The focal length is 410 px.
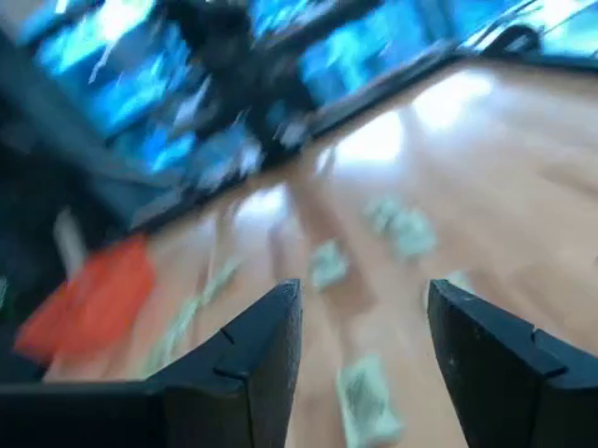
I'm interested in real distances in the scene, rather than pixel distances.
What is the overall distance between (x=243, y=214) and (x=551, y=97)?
429mm

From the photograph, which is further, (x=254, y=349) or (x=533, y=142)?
(x=533, y=142)

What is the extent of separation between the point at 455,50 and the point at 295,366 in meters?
0.78

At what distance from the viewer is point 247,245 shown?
0.52 metres

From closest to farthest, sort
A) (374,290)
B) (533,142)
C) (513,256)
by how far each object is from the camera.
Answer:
(513,256), (374,290), (533,142)

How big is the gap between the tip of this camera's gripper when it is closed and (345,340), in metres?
0.21

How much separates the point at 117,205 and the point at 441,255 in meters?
0.68

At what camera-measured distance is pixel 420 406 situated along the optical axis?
0.755ft

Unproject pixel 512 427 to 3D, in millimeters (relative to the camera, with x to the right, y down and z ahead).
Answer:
(36, 34, 64)

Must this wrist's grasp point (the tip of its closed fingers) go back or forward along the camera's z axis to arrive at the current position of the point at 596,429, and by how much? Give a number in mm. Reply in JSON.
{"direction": "back", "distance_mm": 62}

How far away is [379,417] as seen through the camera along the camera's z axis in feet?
0.78

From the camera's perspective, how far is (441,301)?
91 mm

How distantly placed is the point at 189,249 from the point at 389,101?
0.42 m

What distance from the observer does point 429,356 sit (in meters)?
0.25

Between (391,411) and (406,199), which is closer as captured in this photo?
(391,411)

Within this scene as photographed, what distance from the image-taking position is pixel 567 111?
15.34 inches

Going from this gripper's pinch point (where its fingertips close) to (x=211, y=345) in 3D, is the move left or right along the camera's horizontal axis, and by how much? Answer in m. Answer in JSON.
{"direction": "left", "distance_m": 0.034}

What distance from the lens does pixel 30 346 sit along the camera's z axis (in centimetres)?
49.0

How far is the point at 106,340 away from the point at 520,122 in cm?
52.5

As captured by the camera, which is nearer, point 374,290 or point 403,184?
point 374,290

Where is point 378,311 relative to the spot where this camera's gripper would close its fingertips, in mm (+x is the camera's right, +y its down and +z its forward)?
(42, 49, 201)

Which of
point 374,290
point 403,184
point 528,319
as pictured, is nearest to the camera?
point 528,319

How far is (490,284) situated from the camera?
0.27m

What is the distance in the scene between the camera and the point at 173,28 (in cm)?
55.2

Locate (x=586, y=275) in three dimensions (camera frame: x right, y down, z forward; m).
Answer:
(0.180, 0.032, 0.238)

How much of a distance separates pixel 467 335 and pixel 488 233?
0.26 meters

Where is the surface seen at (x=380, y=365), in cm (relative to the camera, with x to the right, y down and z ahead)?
(5.5, 9.5, 26.7)
